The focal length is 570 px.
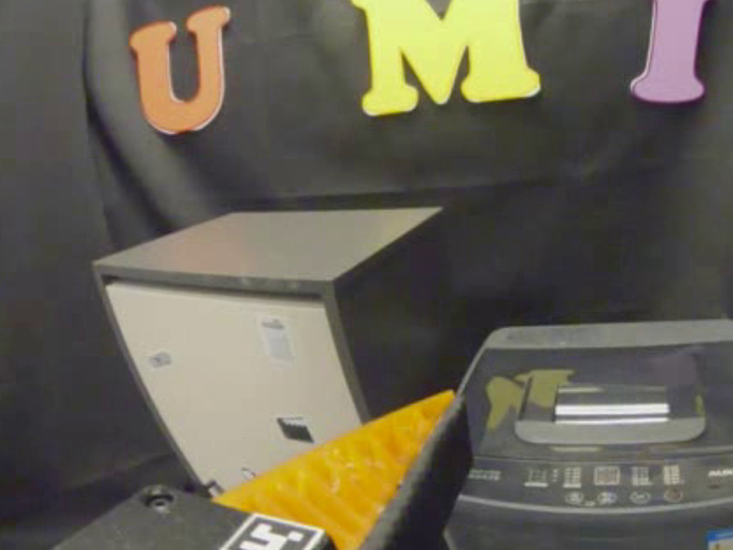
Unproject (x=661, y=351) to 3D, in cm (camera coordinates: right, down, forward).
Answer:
(36.1, 12.2, 64.5)

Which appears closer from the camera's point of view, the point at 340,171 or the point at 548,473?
the point at 548,473

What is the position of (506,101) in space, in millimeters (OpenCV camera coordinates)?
(256, -378, 1010)

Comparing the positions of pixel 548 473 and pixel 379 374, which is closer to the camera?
pixel 548 473

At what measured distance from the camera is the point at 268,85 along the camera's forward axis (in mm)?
1180

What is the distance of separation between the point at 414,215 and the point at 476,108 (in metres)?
0.41

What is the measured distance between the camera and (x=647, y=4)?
837mm

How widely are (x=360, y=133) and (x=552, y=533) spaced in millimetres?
916

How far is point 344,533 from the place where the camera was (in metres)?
0.10

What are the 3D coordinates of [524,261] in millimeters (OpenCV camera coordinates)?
(321, -31, 1127)

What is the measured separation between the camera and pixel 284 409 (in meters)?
0.65

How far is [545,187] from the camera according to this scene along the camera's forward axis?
3.445 ft

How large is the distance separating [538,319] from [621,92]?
1.867 feet

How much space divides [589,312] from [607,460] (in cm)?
66.0

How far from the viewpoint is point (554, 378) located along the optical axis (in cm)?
68.1

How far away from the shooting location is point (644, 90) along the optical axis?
0.90 metres

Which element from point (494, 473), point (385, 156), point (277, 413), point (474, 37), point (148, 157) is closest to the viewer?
point (494, 473)

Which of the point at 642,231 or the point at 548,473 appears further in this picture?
the point at 642,231

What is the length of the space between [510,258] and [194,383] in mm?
718

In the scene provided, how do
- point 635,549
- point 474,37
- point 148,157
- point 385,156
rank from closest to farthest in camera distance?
point 635,549 → point 474,37 → point 385,156 → point 148,157

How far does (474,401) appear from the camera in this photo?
0.69 m

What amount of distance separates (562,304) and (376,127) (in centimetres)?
56.7

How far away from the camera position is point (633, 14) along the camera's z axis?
85.5 centimetres
